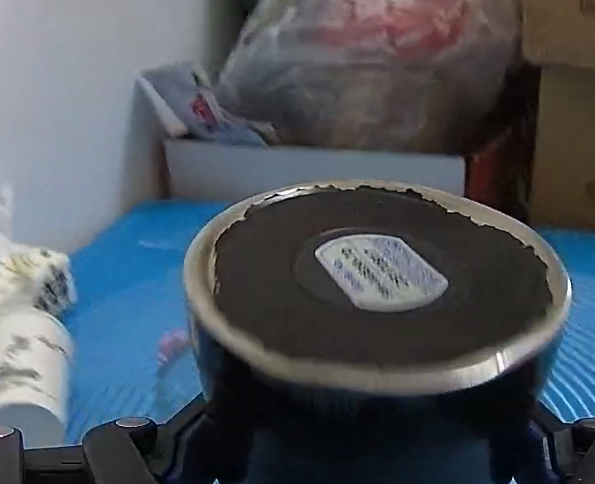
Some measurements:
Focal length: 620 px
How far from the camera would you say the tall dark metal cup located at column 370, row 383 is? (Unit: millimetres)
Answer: 85 millimetres
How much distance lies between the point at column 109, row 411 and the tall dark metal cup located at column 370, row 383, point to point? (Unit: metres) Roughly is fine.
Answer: 0.34 metres
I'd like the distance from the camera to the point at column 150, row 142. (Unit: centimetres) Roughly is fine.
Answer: 76 centimetres
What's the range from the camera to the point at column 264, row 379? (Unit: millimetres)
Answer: 90 millimetres
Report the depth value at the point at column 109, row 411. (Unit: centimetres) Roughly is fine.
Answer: 38 centimetres
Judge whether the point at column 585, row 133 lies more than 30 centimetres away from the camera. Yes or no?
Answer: yes
